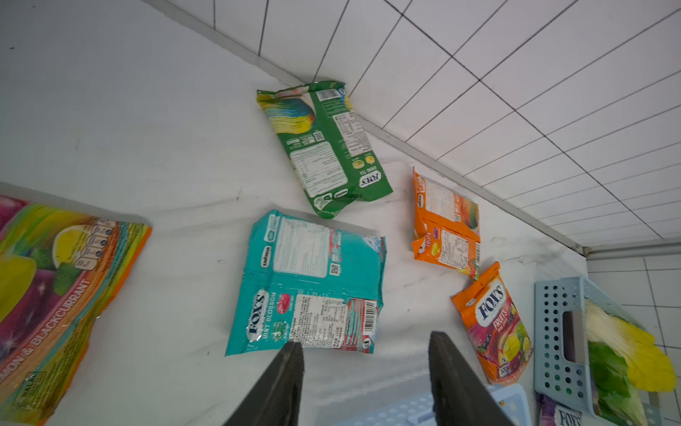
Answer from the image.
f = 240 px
Prompt: How far does the camera sit from the point at (216, 309)?
Response: 23.5 centimetres.

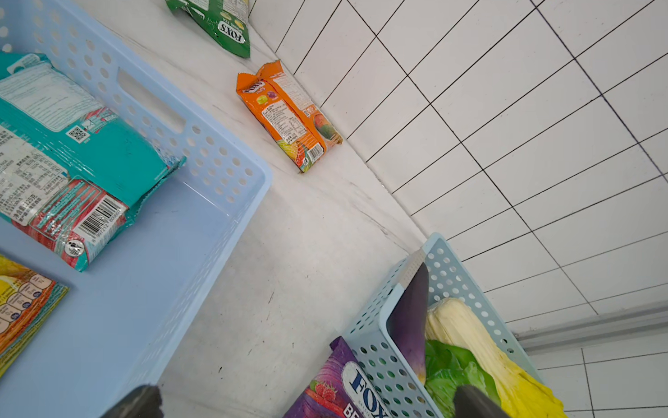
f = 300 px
Prompt: How far does the camera sit from the point at (381, 20)?
Response: 50.6 centimetres.

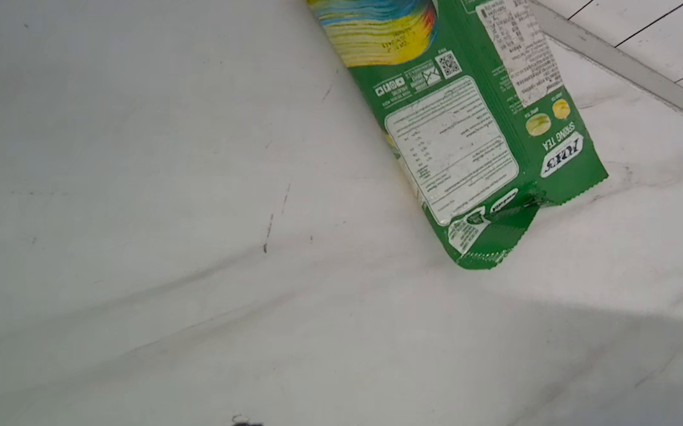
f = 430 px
Prompt: How far does the camera sit from the point at (327, 13)?
Response: 20.9 centimetres.

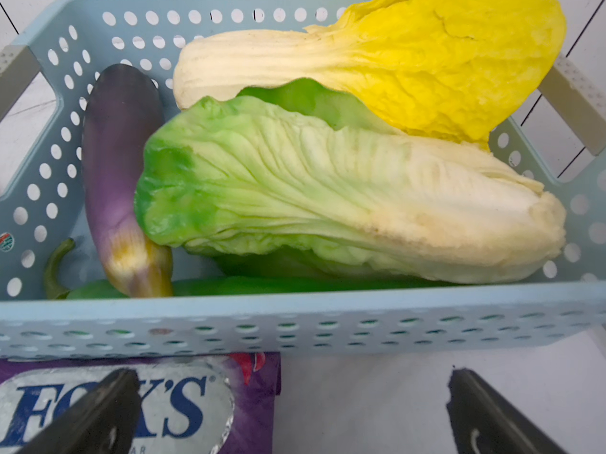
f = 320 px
Prompt: How far does the camera sit from the point at (210, 90)?
Response: 18.4 centimetres.

